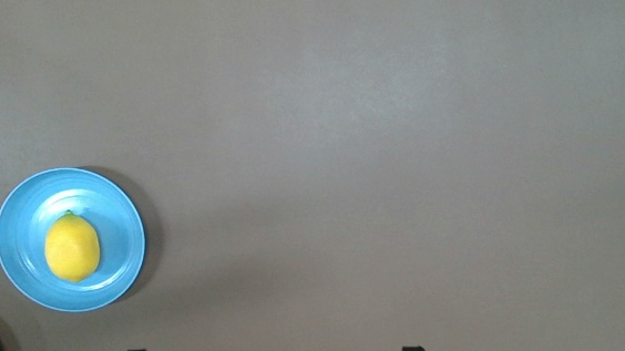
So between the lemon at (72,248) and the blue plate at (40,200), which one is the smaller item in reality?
the lemon
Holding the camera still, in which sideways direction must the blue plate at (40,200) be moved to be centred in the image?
right
